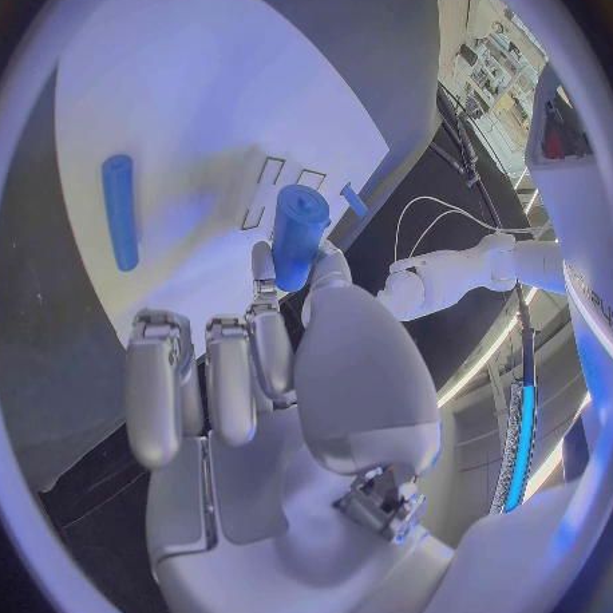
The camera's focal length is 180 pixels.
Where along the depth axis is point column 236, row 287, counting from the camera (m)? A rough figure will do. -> 0.23
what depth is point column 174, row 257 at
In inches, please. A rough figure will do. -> 4
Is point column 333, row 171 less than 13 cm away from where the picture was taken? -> No.
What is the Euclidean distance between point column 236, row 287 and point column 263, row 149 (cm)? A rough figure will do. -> 16
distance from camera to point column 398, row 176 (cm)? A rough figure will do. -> 47
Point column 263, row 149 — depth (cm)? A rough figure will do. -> 11
